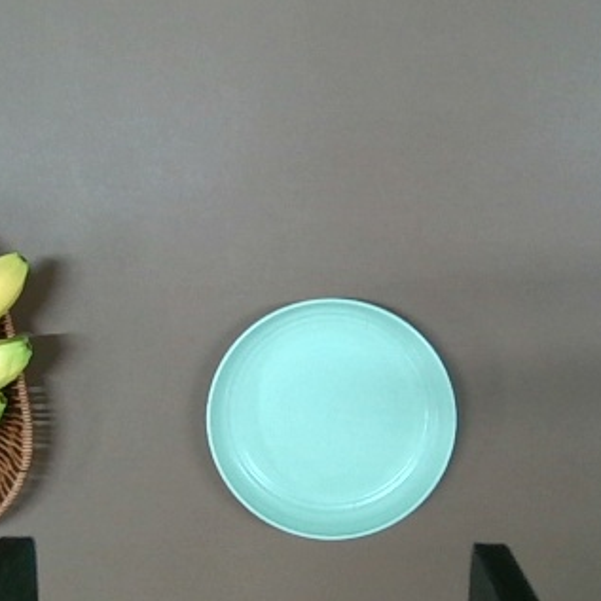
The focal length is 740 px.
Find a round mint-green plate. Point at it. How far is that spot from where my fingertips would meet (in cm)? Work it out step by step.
Where the fingertips would meet: at (255, 585), depth ≈ 16.4 cm
Round mint-green plate: at (330, 402), depth ≈ 60.5 cm
Ahead = object depth − fingertip depth = 60.5 − 16.4 = 44.1 cm
Right of the fingertips ≈ 3.4 cm
Down from the fingertips ≈ 1.6 cm
Total distance = √(ahead² + right² + down²) = √(44.1² + 3.4² + 1.6²) = 44.3 cm
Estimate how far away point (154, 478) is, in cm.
62.2
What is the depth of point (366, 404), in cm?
60.4
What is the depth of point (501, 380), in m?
0.60
